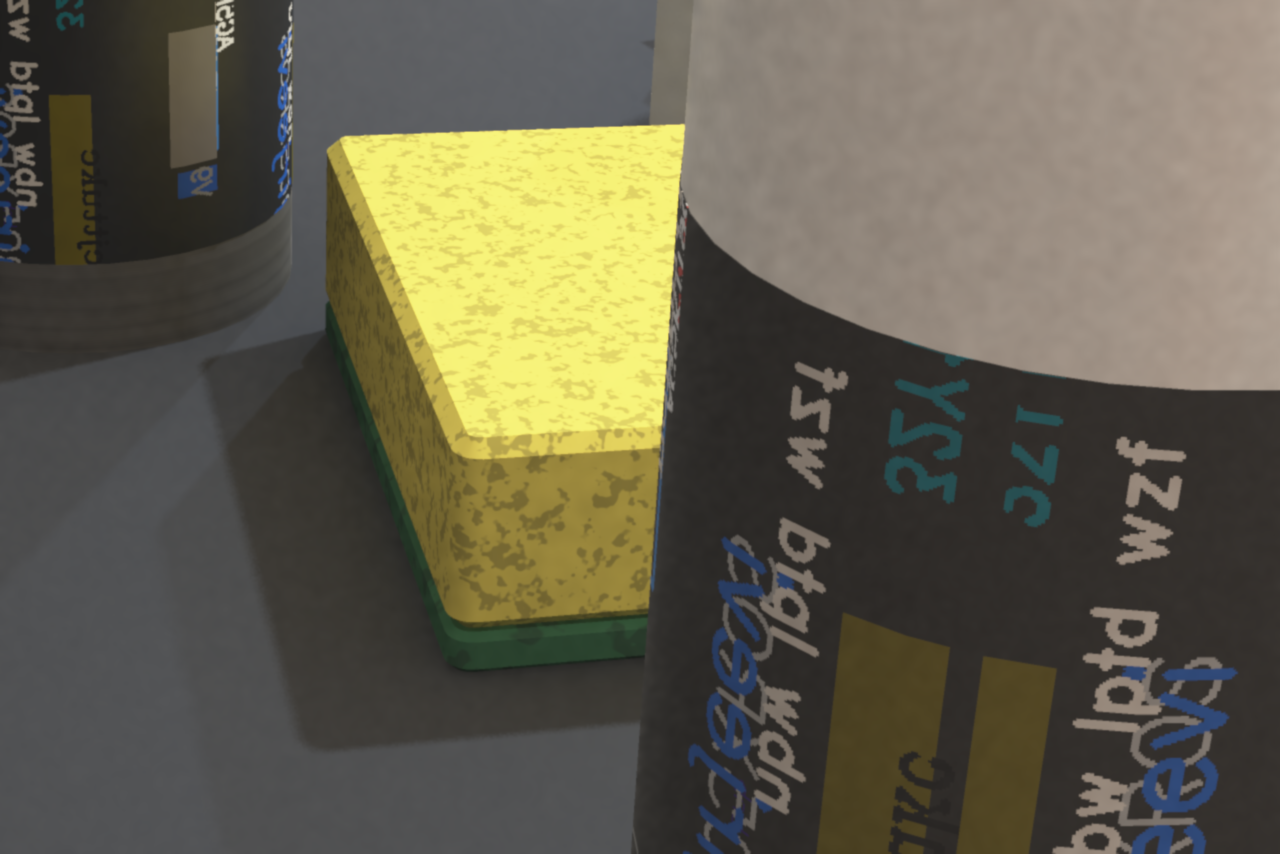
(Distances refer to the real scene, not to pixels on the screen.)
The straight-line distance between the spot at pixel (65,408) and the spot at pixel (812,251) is 0.253 m.
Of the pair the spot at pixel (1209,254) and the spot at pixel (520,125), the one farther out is the spot at pixel (520,125).
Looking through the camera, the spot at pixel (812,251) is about 0.173 m away.
